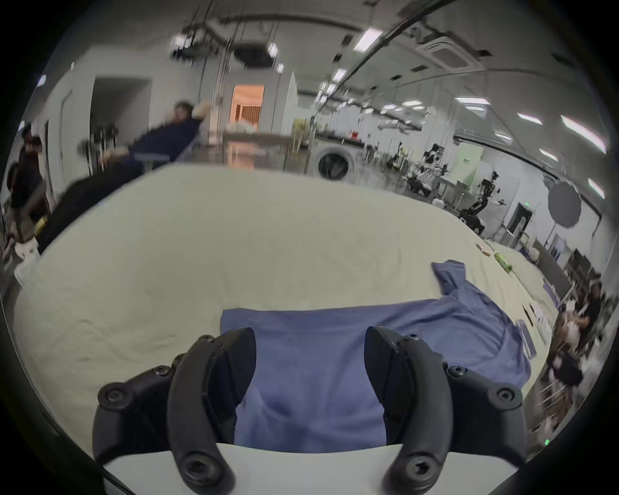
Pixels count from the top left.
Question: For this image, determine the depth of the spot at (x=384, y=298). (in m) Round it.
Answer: 0.33 m, roughly.

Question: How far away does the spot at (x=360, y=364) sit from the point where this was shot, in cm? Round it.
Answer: It's about 22 cm away.

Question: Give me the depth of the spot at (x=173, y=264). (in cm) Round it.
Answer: Estimated at 28 cm.

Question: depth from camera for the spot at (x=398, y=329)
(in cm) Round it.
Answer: About 27 cm from the camera.

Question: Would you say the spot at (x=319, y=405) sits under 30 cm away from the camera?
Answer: Yep.

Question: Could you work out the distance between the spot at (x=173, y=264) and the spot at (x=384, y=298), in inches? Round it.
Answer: About 16 in, straight-line.

